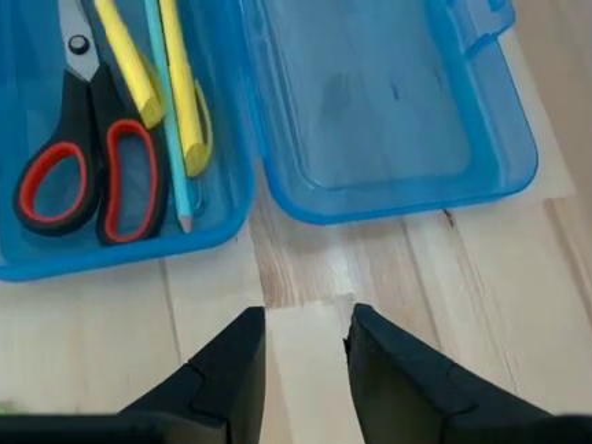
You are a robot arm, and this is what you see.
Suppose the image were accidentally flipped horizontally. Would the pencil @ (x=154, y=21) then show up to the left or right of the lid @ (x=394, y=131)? right
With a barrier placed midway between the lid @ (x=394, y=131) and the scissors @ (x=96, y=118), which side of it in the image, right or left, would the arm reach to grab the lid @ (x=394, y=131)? right
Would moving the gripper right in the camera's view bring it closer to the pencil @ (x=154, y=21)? no
